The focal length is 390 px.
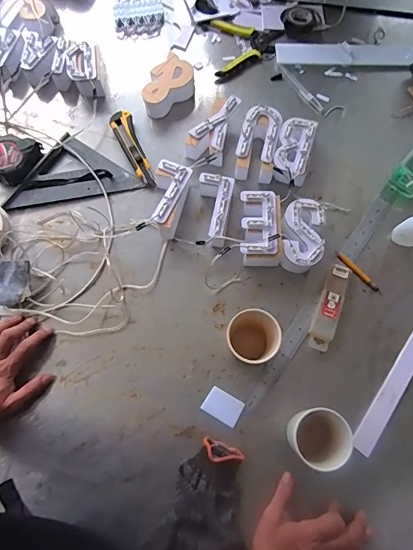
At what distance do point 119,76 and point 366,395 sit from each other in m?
0.746

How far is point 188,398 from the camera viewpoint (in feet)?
1.954

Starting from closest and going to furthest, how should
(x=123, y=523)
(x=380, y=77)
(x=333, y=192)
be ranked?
1. (x=123, y=523)
2. (x=333, y=192)
3. (x=380, y=77)

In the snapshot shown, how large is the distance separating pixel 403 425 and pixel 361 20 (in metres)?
0.773

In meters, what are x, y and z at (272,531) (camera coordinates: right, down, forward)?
(0.085, 0.334, 0.513)

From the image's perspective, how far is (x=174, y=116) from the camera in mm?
757

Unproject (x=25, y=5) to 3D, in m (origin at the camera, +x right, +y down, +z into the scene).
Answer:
(-0.356, -0.529, 0.774)

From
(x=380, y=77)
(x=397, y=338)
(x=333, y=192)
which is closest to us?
(x=397, y=338)

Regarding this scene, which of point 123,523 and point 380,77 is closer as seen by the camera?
point 123,523

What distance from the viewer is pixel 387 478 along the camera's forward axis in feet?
1.833

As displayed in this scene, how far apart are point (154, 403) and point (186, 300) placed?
0.543 ft

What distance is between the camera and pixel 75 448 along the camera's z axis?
577mm

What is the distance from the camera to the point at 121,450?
1.881ft

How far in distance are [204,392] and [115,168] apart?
1.368 ft

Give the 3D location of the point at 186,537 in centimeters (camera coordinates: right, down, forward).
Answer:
(-2.6, 35.3, 53.0)

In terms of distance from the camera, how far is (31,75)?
0.751 meters

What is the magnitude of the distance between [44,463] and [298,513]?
14.47 inches

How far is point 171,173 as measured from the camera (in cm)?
66.1

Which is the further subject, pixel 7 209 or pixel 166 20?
pixel 166 20

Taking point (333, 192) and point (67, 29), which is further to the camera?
point (67, 29)

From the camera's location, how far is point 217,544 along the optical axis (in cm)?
52.3

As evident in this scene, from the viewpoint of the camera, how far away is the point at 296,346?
62.0 centimetres

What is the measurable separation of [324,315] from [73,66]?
63.2 cm
